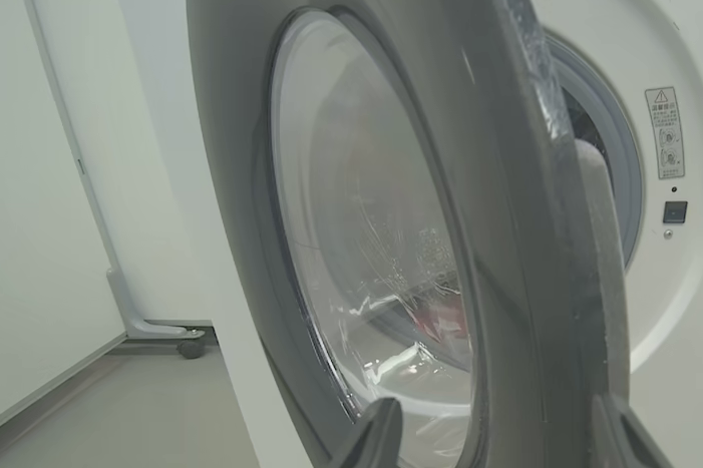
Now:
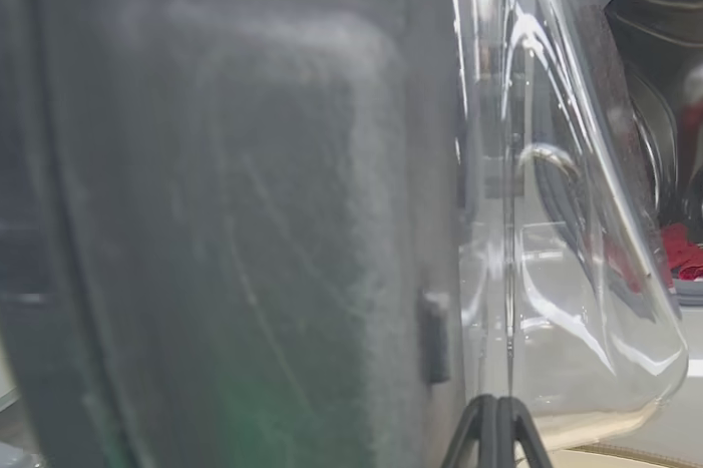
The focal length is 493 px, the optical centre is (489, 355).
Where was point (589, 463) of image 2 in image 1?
out of view
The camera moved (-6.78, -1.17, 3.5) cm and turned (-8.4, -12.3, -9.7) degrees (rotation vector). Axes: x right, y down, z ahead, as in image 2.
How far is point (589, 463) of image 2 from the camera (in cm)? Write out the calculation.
Same point in image 1: out of view, so can't triangulate
Depth ≈ 51.4 cm
